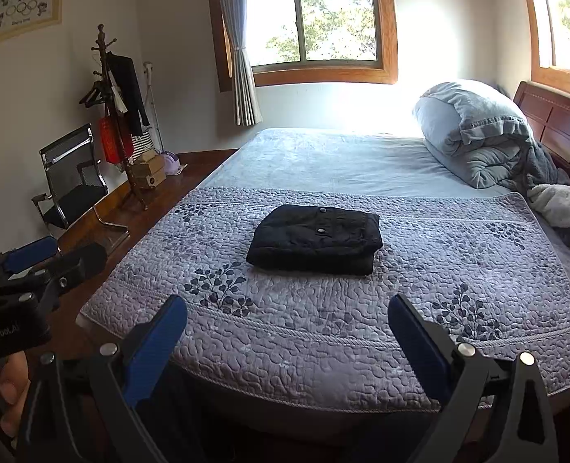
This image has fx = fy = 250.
From the lens, point 160,40 is about 1.89 metres away.
The Euclidean distance from point 160,40 to point 370,330 measures 3.09 metres.
Looking at the coat rack at 115,103 and point 362,269, the camera sits closer to point 362,269.
Of point 370,330 and point 231,19, the more distant from the viewpoint is point 231,19.
